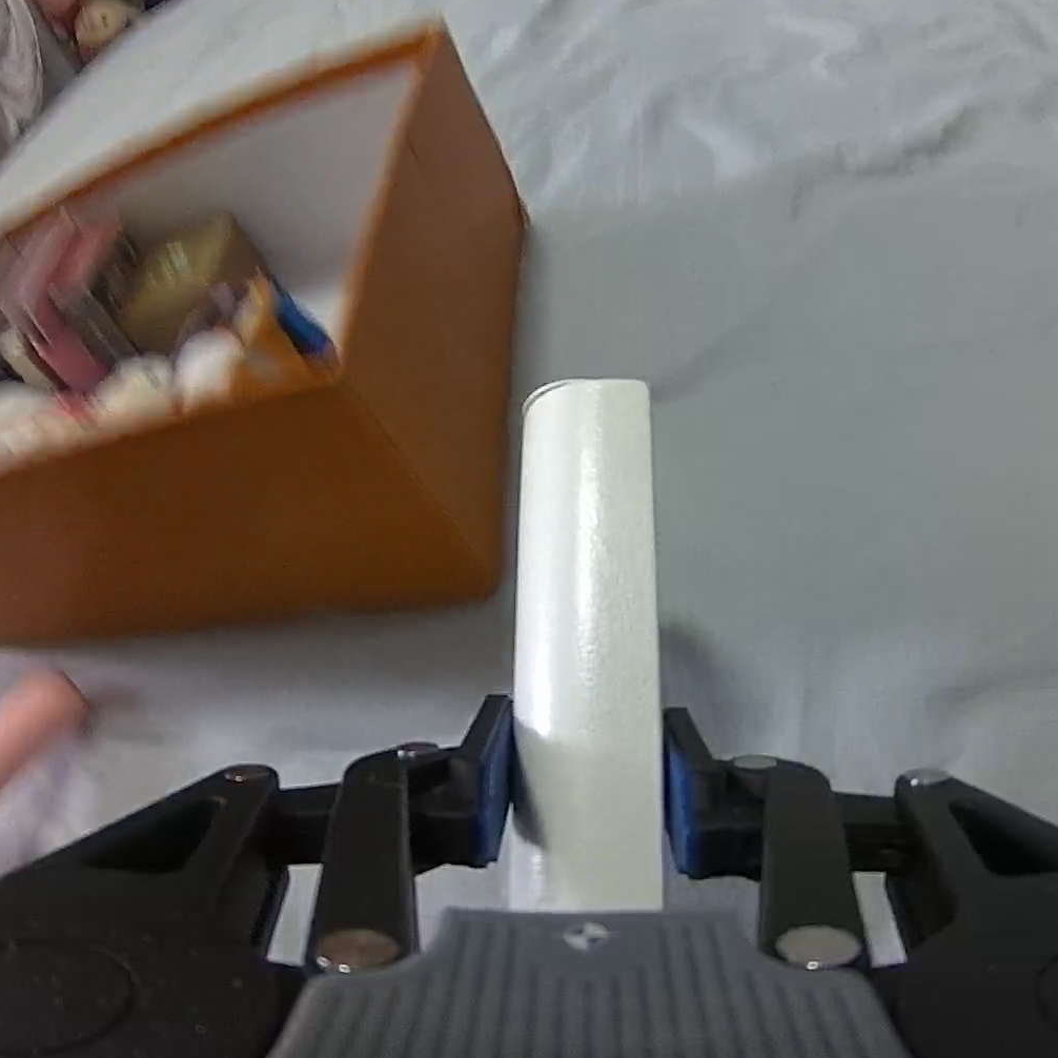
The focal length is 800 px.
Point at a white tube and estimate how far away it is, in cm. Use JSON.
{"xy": [588, 836], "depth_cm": 11.8}
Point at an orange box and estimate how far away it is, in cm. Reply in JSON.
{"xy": [353, 485], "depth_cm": 21.8}
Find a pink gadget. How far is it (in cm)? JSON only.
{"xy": [44, 708], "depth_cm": 27.7}
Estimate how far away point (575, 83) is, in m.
0.445
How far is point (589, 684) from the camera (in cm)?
12.7
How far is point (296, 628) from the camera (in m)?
0.293
